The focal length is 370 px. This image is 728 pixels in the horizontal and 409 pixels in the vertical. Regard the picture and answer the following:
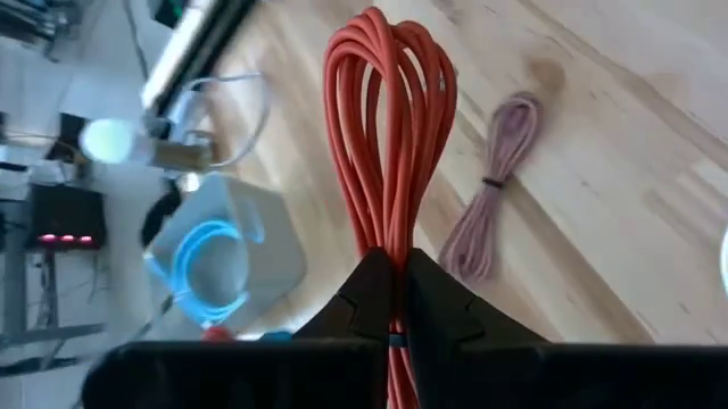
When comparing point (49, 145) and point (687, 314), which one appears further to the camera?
point (49, 145)

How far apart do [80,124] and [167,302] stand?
249.5 centimetres

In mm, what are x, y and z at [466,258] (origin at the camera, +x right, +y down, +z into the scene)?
(79, 40, 291)

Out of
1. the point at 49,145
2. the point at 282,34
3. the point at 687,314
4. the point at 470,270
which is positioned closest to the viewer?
the point at 687,314

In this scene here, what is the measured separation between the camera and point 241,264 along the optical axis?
46.9cm

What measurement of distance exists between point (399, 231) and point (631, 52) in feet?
0.810

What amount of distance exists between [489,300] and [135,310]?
9.572ft

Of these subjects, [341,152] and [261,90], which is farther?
[261,90]

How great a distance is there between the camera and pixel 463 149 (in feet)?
1.014

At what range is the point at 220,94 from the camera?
564 mm

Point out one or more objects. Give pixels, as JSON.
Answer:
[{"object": "looped red cable", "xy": [389, 126]}]

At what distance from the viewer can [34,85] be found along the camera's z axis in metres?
4.248

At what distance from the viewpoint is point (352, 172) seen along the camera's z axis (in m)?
0.112

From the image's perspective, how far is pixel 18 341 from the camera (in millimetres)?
2531

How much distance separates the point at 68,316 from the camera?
117.97 inches

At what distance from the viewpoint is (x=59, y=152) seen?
345.8cm

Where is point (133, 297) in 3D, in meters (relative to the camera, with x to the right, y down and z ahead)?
(-1.654, 0.634, 2.593)

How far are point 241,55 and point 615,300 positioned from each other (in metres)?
0.541
